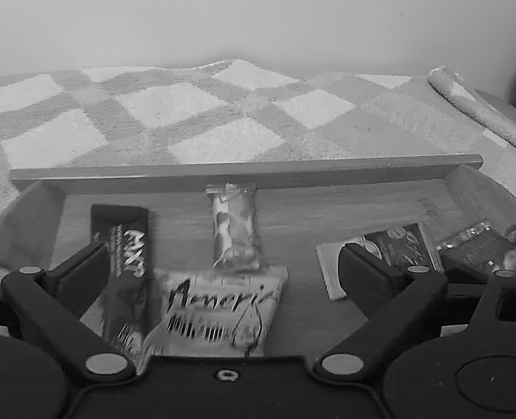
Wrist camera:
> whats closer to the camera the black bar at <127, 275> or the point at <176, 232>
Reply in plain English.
The black bar at <127, 275>, I think.
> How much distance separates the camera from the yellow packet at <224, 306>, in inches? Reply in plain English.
That's 7.8 inches.
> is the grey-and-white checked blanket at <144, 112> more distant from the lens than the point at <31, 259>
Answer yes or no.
yes
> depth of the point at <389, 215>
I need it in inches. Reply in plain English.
Looks like 11.1 inches.
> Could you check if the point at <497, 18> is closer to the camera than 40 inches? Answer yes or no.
yes
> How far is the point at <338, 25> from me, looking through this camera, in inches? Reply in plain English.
Somewhere near 18.8 inches.
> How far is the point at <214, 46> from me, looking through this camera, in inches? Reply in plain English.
The depth is 18.8 inches.
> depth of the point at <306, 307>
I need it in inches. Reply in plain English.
Maybe 8.9 inches.
